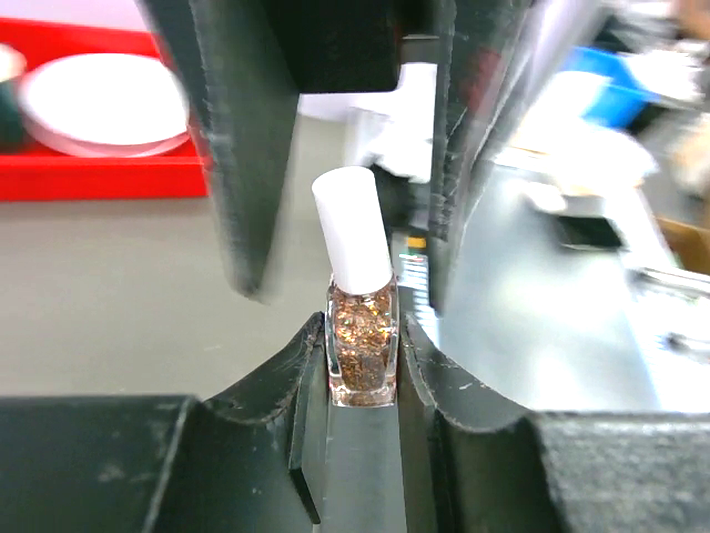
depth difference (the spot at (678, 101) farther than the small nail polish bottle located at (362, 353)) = 42.2 inches
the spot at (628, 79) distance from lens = 37.3 inches
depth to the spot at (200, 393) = 17.7 inches
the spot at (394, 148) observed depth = 19.4 inches
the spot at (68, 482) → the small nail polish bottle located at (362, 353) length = 3.6 inches
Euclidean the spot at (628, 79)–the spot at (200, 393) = 41.7 inches
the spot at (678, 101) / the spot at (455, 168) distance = 57.4 inches
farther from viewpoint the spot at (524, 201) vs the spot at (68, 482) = the spot at (524, 201)
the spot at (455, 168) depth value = 3.9 inches
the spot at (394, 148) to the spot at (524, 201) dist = 15.0 inches
